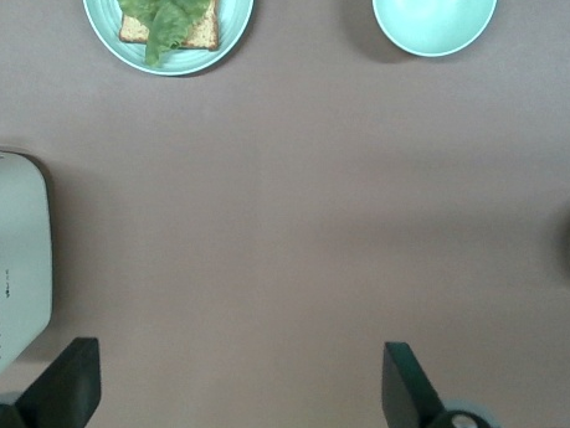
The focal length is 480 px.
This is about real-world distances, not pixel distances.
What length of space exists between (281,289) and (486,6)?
418 millimetres

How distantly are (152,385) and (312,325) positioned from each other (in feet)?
0.79

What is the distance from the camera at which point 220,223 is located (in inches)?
24.62

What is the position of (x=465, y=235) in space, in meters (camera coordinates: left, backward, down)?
(-0.233, -0.632, 0.027)

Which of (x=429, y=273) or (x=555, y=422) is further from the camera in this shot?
(x=555, y=422)

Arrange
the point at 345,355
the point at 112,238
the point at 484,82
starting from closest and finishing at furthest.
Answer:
the point at 484,82 → the point at 112,238 → the point at 345,355

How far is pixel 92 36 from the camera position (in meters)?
0.57

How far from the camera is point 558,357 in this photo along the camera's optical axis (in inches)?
26.58

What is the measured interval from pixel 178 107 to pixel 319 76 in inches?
7.05

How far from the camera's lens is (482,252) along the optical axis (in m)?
0.64

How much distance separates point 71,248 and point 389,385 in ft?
1.90

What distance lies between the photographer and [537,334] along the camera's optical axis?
26.24 inches

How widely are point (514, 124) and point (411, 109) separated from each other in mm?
131

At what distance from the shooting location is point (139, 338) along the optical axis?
0.67m

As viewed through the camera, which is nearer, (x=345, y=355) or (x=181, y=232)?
(x=181, y=232)

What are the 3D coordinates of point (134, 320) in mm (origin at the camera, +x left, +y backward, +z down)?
(205, -658, 145)

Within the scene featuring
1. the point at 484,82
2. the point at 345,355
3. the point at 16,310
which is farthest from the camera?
the point at 345,355

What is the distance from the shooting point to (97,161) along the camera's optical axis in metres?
0.60

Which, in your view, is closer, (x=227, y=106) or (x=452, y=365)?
(x=227, y=106)

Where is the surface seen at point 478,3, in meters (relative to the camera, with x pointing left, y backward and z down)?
(-0.216, -0.527, -0.236)

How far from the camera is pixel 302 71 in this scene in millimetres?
580

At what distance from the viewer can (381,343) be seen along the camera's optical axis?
2.189 feet

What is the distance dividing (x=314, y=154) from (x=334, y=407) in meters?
0.36
